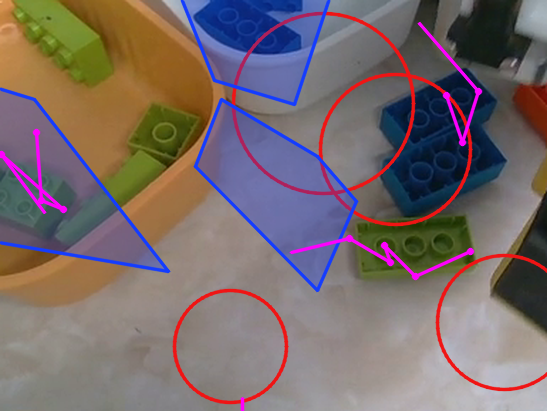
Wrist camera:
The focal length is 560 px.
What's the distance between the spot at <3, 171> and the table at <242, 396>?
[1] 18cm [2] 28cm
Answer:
1
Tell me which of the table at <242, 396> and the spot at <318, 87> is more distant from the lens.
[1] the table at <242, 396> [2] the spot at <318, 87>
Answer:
2
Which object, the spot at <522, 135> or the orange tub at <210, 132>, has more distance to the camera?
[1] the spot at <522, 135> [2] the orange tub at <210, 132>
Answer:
1
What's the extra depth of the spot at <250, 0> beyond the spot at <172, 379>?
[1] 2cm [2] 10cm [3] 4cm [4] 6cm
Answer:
2
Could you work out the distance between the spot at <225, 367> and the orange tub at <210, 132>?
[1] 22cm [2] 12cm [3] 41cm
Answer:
2
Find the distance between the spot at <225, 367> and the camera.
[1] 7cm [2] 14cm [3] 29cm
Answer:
3
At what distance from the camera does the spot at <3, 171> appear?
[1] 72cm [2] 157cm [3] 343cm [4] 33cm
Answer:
4
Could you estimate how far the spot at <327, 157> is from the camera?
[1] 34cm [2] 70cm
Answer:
1
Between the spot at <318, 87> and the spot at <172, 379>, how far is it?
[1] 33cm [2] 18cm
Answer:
2
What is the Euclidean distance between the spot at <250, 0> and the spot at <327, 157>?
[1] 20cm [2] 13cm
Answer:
2
